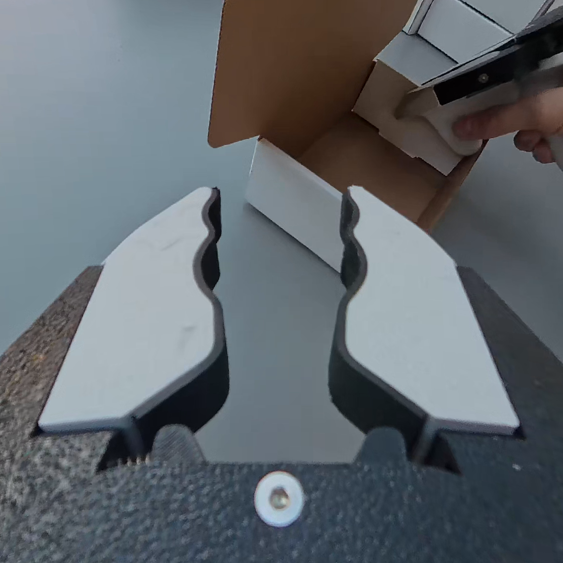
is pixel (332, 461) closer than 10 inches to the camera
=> yes
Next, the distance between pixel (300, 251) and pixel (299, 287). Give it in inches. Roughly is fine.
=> 1 inch
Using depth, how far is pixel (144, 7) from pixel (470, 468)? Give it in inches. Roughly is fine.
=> 17 inches
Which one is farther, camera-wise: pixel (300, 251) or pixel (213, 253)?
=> pixel (300, 251)
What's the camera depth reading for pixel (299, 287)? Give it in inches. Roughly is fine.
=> 10 inches
